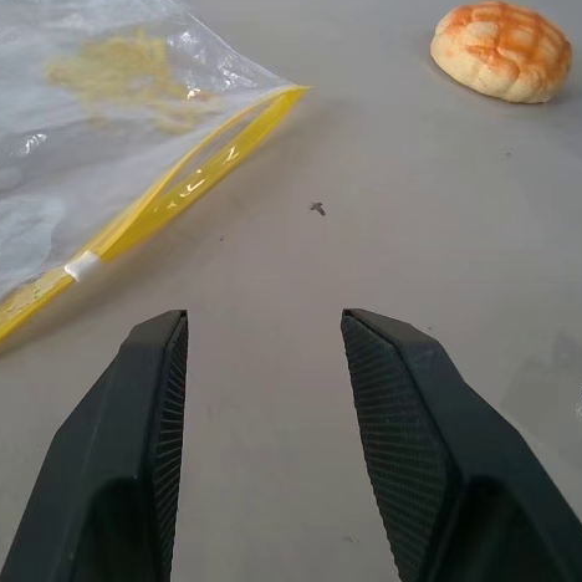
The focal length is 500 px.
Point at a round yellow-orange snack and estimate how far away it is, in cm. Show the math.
Position in the image: (498, 47)
Endpoints: (435, 29), (568, 70)
Size in pixels = √((568 − 435)² + (70 − 29)²) = 139 px
Real size ≈ 9.2 cm
Distance = focal length × real size ÷ size in pixels = 500 × 9.2 ÷ 139 = 33.1 cm
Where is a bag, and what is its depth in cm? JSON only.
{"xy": [16, 124], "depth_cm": 22.5}
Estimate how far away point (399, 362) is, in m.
0.074
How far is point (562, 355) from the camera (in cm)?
20.9
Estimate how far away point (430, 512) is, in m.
0.064
